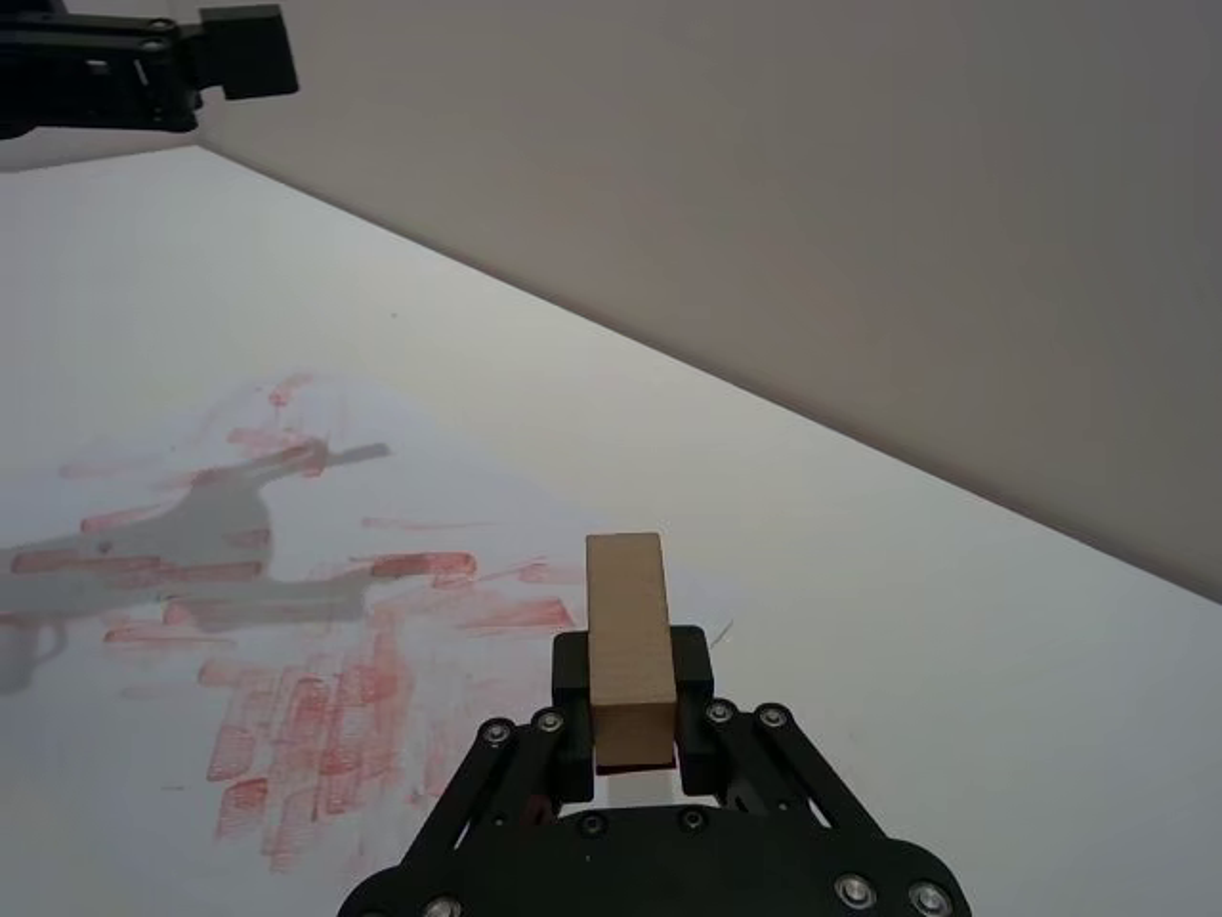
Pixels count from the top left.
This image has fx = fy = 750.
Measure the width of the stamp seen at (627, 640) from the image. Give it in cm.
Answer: That'd be about 2 centimeters.
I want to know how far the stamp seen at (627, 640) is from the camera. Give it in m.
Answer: That's 0.16 meters.
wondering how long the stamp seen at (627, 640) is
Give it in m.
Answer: Around 0.05 meters long.
